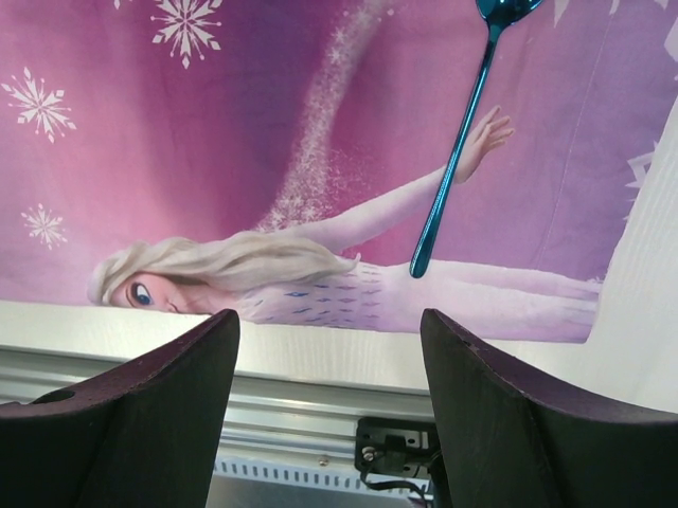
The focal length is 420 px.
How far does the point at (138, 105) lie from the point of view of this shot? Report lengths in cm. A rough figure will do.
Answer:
25 cm
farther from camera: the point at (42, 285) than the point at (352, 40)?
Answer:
Yes
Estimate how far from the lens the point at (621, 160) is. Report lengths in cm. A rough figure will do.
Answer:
24 cm
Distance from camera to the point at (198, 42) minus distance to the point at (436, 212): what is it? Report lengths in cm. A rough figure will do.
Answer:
-4 cm
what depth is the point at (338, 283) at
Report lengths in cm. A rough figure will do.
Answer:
30 cm
